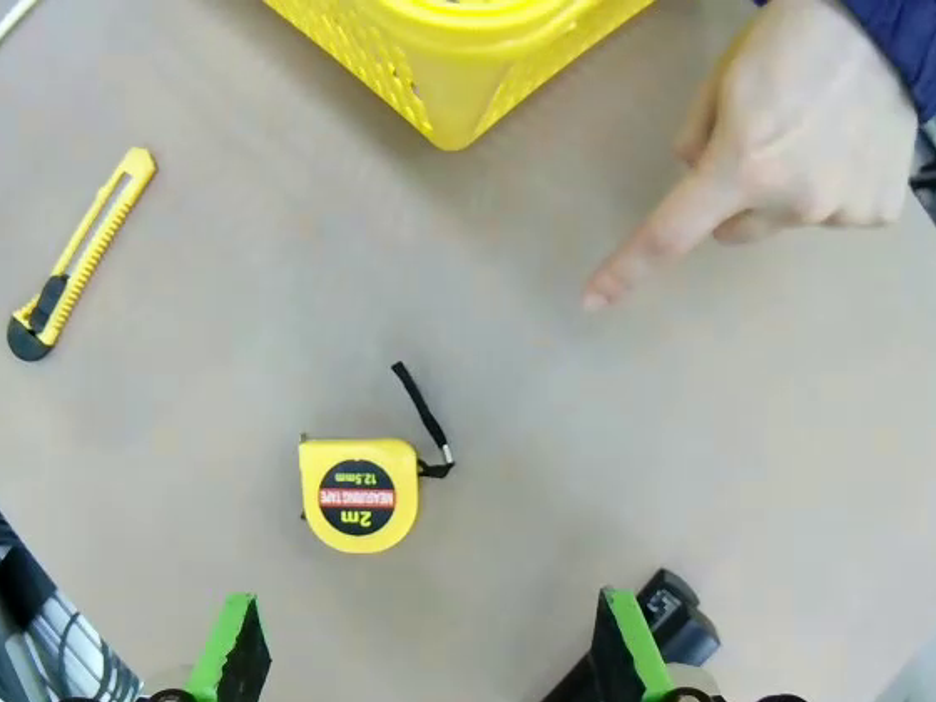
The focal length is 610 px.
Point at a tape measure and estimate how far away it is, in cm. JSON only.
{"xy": [358, 483], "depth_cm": 29.7}
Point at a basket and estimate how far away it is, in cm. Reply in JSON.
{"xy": [417, 49], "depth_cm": 13.1}
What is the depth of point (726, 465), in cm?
31.4
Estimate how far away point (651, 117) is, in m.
0.303
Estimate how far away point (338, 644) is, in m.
0.326
